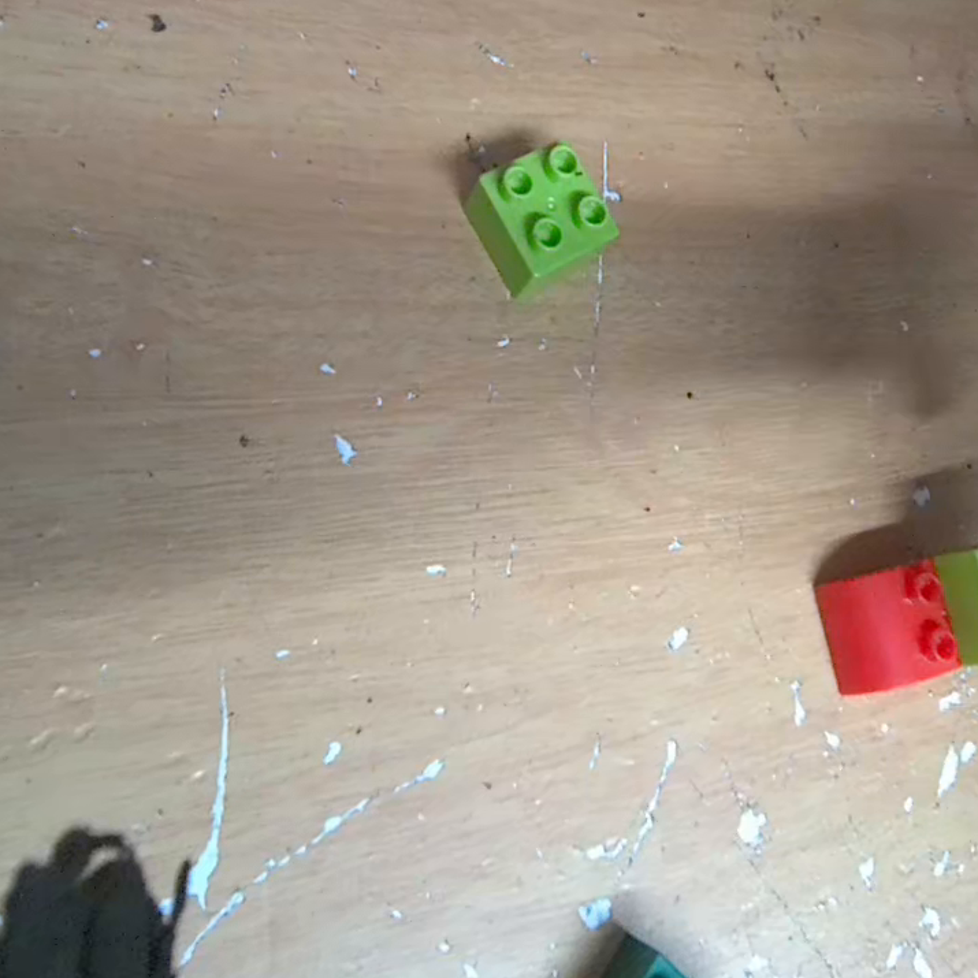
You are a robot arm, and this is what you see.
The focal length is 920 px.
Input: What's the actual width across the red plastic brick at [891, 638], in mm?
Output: 36 millimetres
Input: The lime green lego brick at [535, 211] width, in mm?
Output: 37 millimetres
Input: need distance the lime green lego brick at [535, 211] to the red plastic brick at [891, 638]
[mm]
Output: 158 millimetres
